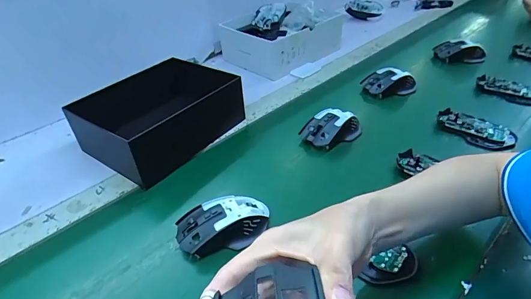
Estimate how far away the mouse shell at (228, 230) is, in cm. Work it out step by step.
Edge pixels: (175, 235), (269, 215)
Physical size ≈ 11.8 cm
Size in the image = √((269 - 175)² + (235 - 215)²) = 96 px
Focal length ≈ 350 px
Distance from the camera = focal length · physical size / size in the image = 350 · 11.8 / 96 = 43.0 cm
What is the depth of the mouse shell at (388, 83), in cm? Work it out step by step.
Edge pixels: (361, 86), (414, 79)
Physical size ≈ 10.4 cm
Size in the image = √((414 - 361)² + (86 - 79)²) = 53 px
Distance from the camera = focal length · physical size / size in the image = 350 · 10.4 / 53 = 68.7 cm
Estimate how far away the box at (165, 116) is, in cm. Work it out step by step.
Edge pixels: (82, 151), (240, 77)
Physical size ≈ 29.9 cm
Size in the image = √((240 - 82)² + (151 - 77)²) = 174 px
Distance from the camera = focal length · physical size / size in the image = 350 · 29.9 / 174 = 60.1 cm
